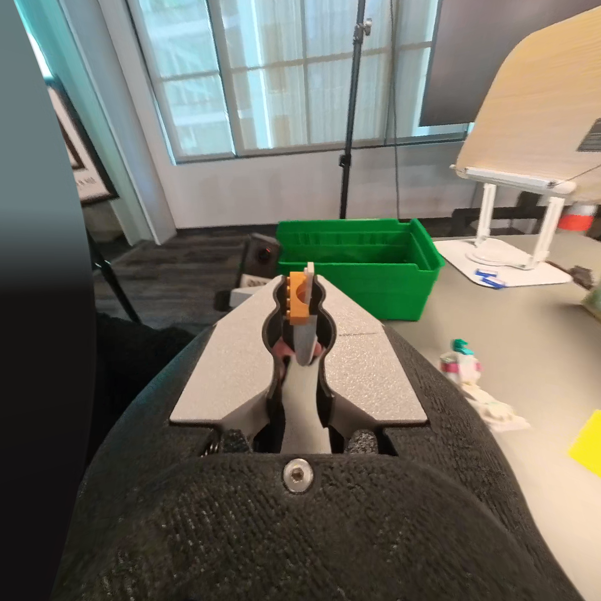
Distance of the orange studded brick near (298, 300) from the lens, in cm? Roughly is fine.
14 centimeters
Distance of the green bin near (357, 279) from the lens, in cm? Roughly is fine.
36 centimeters
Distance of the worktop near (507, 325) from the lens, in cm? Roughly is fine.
37 centimeters
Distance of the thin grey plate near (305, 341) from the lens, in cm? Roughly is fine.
22 centimeters
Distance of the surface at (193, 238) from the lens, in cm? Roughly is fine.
290 centimeters
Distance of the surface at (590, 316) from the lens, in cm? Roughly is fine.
37 centimeters
